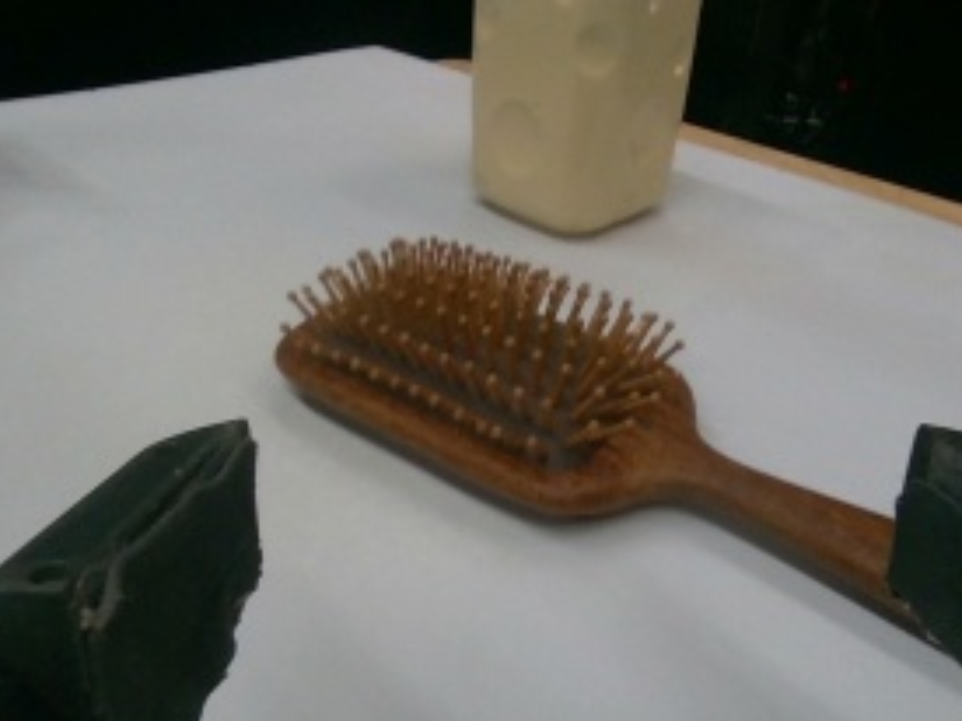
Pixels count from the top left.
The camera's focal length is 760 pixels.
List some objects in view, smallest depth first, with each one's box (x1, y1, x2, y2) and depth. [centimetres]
brown wooden hairbrush: [276, 238, 910, 620]; 21.2 cm
pale yellow container: [472, 0, 700, 234]; 31.9 cm

